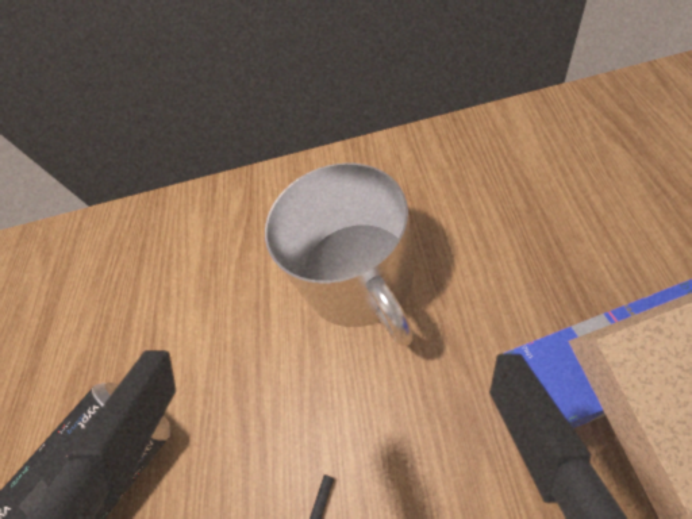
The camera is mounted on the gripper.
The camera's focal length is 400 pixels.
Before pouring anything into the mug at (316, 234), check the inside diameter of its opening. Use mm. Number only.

80

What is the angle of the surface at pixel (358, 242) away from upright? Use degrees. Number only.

90

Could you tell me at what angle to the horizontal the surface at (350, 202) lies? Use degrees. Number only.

88

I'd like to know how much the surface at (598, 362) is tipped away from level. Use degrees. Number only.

90

